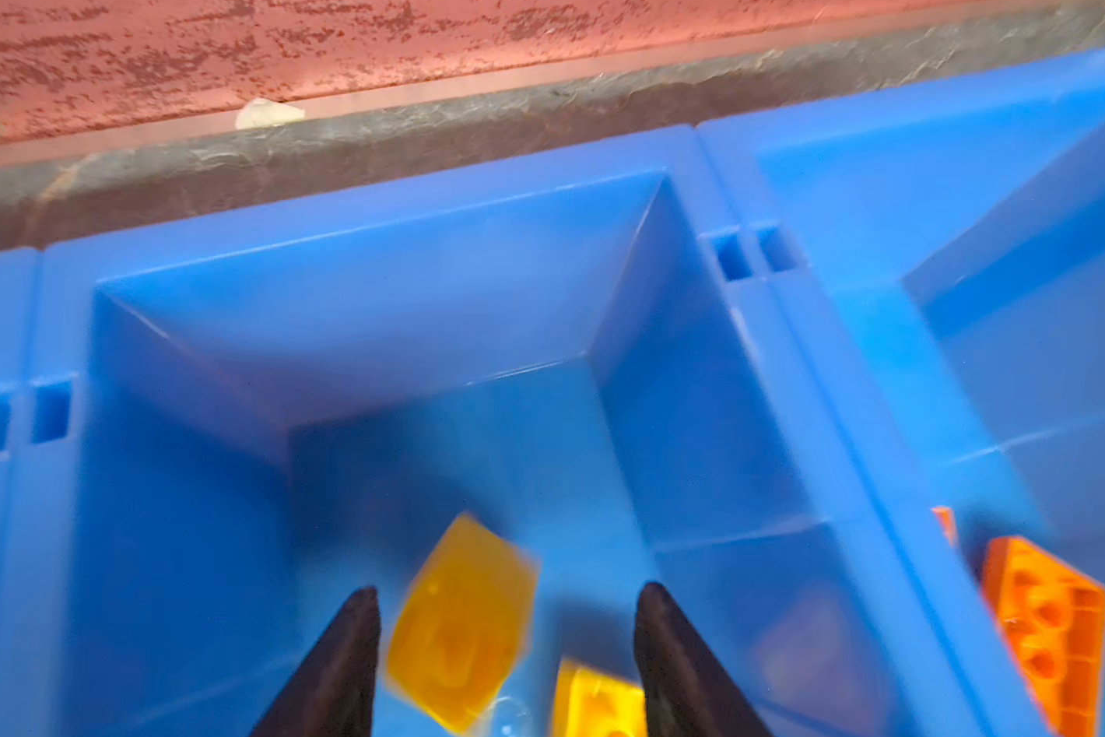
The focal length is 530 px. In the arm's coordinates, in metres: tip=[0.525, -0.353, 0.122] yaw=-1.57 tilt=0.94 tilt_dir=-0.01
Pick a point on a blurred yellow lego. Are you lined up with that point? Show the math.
Blurred yellow lego: pixel (461, 628)
Where the gripper would land if lowered straight down: (498, 614)
Offset right in the picture ≈ -0.009 m
Offset up in the picture ≈ -0.003 m
Picture right, in the arm's axes = (cos(yaw), sin(yaw)) = (cos(-1.57), sin(-1.57)) = (0.001, -1.000)
Picture up, in the arm's axes = (-sin(yaw), cos(yaw)) = (1.000, 0.001)
Move = offset right * picture right + offset up * picture up = -0.009 * (0.001, -1.000) + (-0.003) * (1.000, 0.001) = (-0.003, 0.009) m
New position = tip + move = (0.525, -0.353) + (-0.003, 0.009) = (0.522, -0.344) m
Length of the move = sqrt((-0.003)^2 + 0.009^2) = 0.009 m
Lined up (within 0.02 m)? 0.009 < 0.02, so yes
